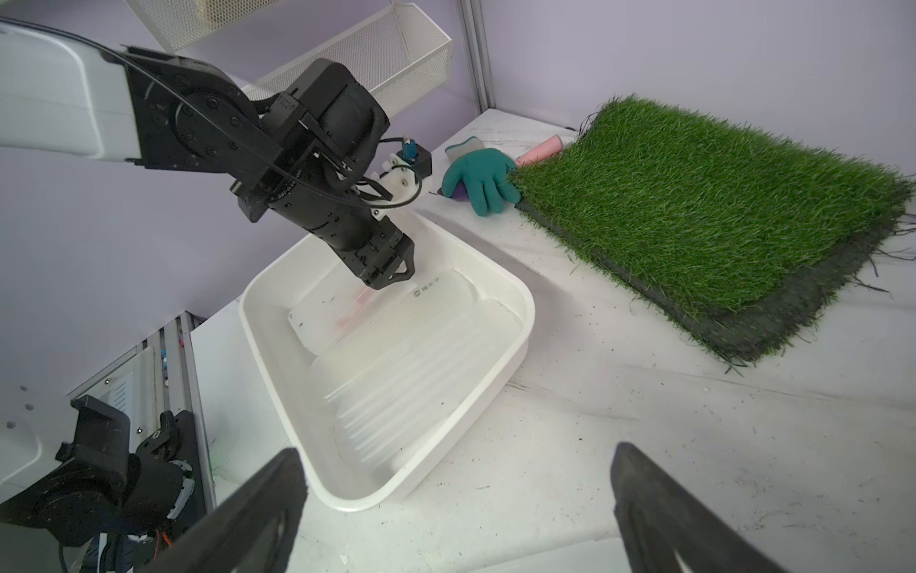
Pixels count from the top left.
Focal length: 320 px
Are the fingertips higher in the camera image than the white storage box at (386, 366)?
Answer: No.
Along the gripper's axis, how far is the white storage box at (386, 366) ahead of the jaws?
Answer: Roughly 23.4 centimetres.
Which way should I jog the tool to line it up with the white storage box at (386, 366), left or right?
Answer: Left.
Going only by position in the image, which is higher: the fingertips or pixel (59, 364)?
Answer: Pixel (59, 364).
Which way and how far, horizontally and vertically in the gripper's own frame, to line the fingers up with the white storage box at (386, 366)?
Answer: Left: 8.0 centimetres; down: 16.8 centimetres.
